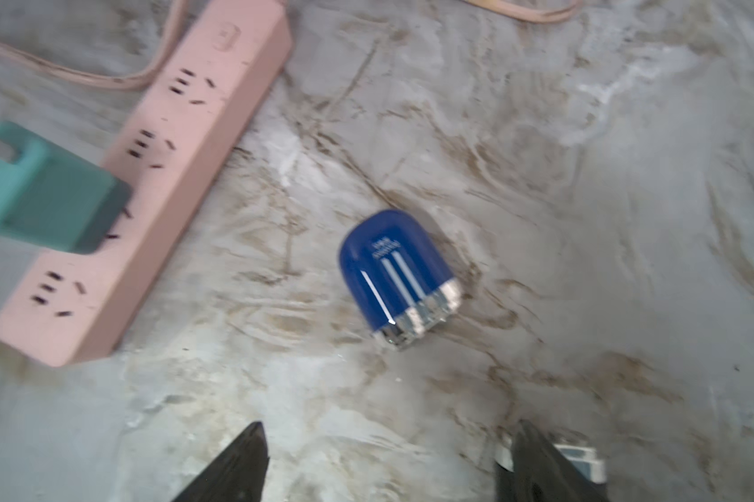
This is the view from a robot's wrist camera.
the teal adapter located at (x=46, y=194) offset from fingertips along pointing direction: 6.2 centimetres
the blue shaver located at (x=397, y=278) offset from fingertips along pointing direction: 7.8 centimetres
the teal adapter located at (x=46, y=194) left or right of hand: Left
